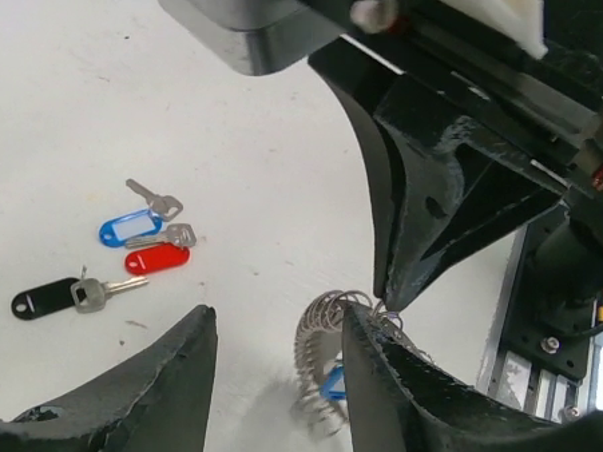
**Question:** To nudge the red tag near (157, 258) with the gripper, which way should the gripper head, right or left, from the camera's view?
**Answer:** left

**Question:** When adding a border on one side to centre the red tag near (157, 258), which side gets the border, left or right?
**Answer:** left

